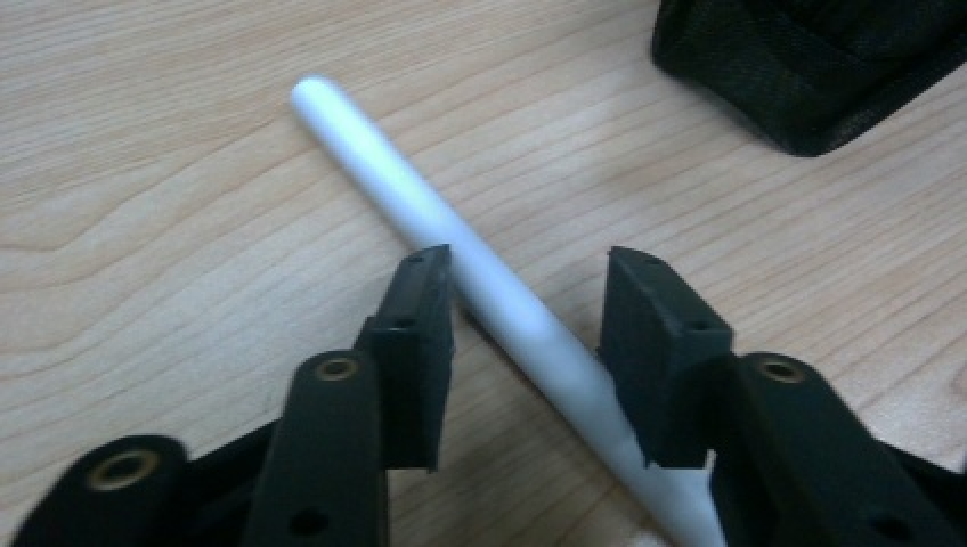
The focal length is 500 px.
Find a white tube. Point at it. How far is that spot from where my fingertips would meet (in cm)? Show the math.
Where the fingertips would meet: at (528, 302), depth ~ 11.2 cm
White tube: at (541, 347), depth ~ 9.3 cm
Forward = object depth - fingertip depth = 9.3 - 11.2 = -1.9 cm
Right of the fingertips ~ 0.1 cm
Down from the fingertips ~ 0.7 cm
Straight-line distance = sqrt(forward**2 + right**2 + down**2) = sqrt((-1.9)**2 + 0.1**2 + 0.7**2) = 2.0 cm
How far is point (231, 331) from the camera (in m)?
0.11
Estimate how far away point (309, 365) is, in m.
0.07
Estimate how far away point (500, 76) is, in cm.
13.8
